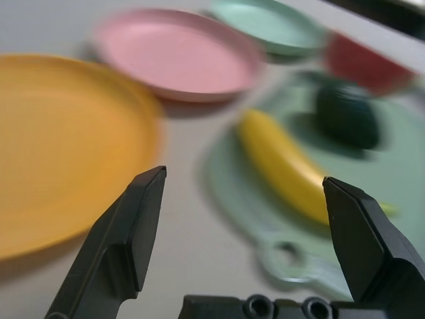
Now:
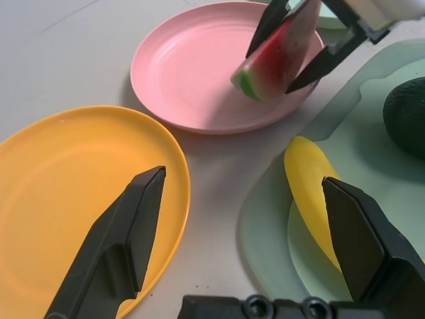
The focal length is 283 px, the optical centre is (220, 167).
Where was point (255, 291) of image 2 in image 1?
[213, 221]
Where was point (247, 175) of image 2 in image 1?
[204, 137]
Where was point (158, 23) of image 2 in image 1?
[122, 14]
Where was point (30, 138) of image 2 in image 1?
out of view
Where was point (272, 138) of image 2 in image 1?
[225, 116]
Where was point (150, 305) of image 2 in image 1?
hidden
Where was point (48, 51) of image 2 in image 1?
out of view
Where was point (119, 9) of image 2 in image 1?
out of view
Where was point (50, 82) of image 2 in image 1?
out of view
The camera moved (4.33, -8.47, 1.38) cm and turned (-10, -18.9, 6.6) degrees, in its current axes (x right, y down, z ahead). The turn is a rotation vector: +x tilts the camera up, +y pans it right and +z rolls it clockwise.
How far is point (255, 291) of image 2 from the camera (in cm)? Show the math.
Same point in image 1: (213, 221)
Lens distortion: small
Without the rotation = (213, 221) rotated by (10, 18.9, -6.6) degrees = (312, 167)
Shift in y = 167 - 291 = -124 px
Pixels from centre = 167 - 167 = 0 px
Depth = (focal length * move down - pixels from centre * move ahead) / shift = (283 * (-8.47) - 0 * 1.38) / (-124) = (-2397.01 - 0) / (-124) = -2397.01 / (-124) = 19.3 cm
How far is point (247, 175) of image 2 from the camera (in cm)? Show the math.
Same point in image 1: (204, 137)
Lens distortion: small
Without the rotation = (204, 137) rotated by (10, 18.9, -6.6) degrees = (294, 80)
Shift in y = 80 - 175 = -95 px
Pixels from centre = 80 - 167 = -87 px
Depth = (focal length * move down - pixels from centre * move ahead) / shift = (283 * (-8.47) - (-87) * 1.38) / (-95) = (-2397.01 - (-120.06)) / (-95) = -2276.95 / (-95) = 24.0 cm
